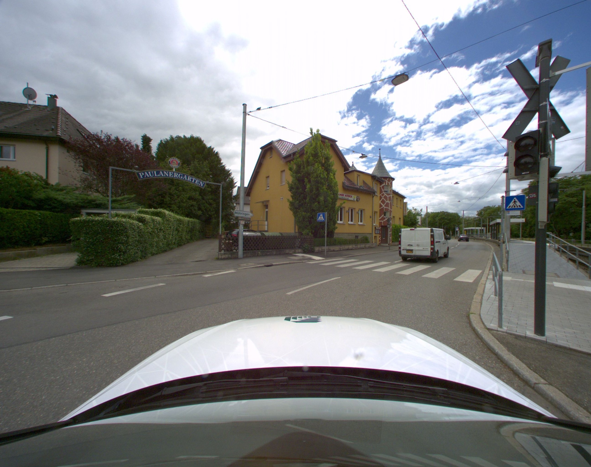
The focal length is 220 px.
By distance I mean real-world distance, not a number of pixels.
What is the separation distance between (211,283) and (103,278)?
146 inches

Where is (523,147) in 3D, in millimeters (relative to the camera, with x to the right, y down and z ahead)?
(3213, -1196, 3173)

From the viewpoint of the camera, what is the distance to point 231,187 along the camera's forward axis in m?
28.1

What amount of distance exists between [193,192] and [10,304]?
65.1 feet

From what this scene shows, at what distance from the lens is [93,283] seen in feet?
22.1

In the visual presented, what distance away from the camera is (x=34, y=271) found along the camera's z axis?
7.72 m

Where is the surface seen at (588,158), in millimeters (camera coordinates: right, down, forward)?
(3857, -969, 2954)

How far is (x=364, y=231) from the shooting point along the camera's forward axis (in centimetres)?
2363

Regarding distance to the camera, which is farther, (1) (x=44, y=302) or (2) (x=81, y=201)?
(2) (x=81, y=201)

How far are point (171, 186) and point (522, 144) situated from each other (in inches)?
933

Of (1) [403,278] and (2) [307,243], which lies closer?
(1) [403,278]

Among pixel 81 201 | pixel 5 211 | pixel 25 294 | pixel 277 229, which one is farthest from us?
pixel 277 229

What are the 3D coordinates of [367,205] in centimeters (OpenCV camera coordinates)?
(735, -284, 2394)

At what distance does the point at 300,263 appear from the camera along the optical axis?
1209 cm

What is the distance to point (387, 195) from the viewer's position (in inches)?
1039

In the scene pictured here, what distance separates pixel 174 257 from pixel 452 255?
61.4 ft

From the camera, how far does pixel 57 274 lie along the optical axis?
7457mm

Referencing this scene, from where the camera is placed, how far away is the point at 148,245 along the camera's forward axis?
1164 cm

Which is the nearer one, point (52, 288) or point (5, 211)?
point (52, 288)

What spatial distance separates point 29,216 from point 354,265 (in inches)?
596

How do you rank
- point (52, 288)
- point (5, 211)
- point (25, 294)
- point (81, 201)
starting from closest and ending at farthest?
point (25, 294) < point (52, 288) < point (5, 211) < point (81, 201)

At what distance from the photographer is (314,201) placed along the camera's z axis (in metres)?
16.3

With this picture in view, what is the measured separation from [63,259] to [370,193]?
77.5 feet
